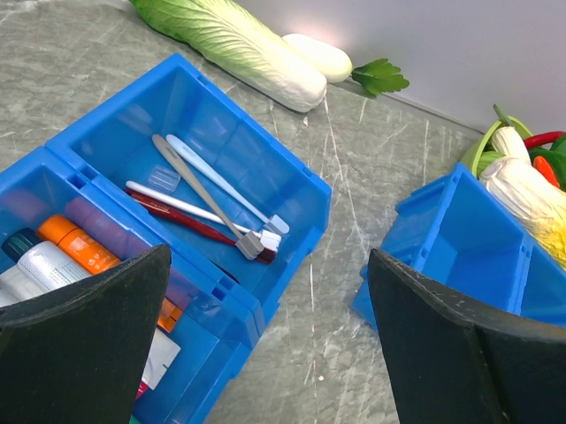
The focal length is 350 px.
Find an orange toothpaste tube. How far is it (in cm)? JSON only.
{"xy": [93, 256], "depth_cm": 31.2}
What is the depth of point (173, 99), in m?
0.361
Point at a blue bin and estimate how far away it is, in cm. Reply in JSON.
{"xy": [73, 177], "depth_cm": 25.7}
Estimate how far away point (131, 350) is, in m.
0.113
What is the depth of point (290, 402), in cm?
38.0
